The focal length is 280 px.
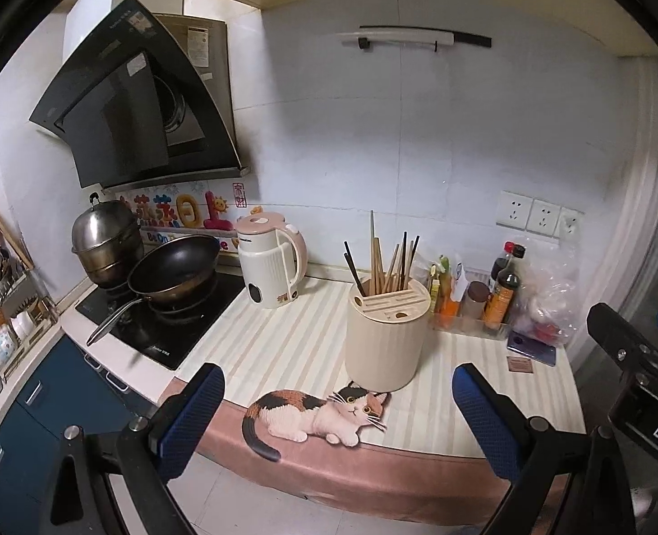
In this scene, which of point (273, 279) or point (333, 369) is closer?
point (333, 369)

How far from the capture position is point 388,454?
39.3cm

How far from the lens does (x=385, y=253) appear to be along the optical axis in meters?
0.751

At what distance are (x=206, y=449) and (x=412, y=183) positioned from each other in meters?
0.810

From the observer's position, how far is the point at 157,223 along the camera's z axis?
0.983 meters

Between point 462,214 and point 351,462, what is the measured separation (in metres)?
0.599

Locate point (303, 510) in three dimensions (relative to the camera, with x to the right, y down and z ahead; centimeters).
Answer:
(-11.1, 97.3, 78.6)

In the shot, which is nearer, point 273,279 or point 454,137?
point 454,137

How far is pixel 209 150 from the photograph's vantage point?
0.630 meters

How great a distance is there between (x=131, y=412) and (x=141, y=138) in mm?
1305

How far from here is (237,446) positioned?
415mm

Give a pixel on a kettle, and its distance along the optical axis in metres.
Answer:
(272,267), 0.686 metres

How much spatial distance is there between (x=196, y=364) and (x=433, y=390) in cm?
54.1

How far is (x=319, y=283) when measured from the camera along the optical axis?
0.827 meters

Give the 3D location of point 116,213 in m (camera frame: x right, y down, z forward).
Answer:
(-0.746, -0.202, 0.746)

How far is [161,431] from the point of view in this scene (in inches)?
2.49

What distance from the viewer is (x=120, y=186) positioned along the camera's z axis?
33.04 inches

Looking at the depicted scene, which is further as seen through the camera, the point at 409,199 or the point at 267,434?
the point at 409,199
